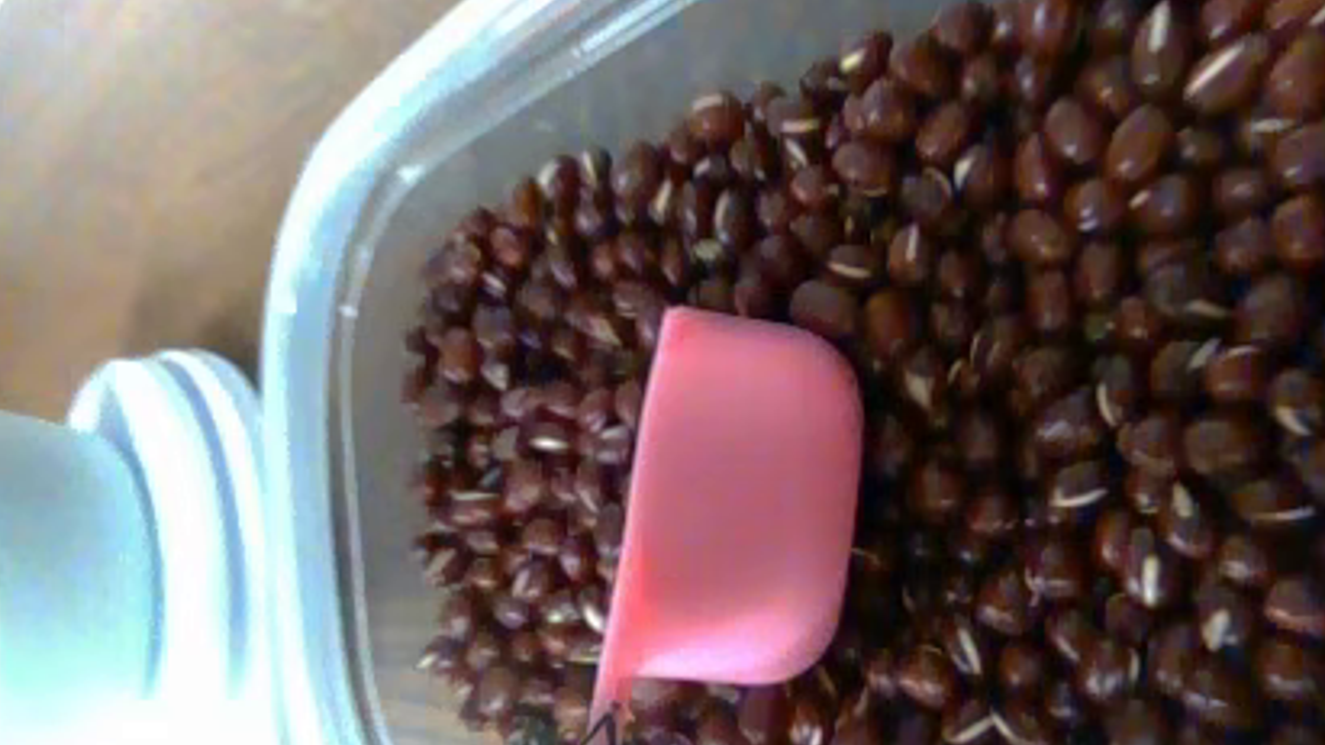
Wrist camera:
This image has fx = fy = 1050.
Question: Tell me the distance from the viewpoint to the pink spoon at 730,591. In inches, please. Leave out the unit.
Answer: 4.5

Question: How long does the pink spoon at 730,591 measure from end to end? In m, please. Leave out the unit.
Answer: 0.040

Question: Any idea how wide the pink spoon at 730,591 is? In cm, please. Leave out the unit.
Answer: 2.6

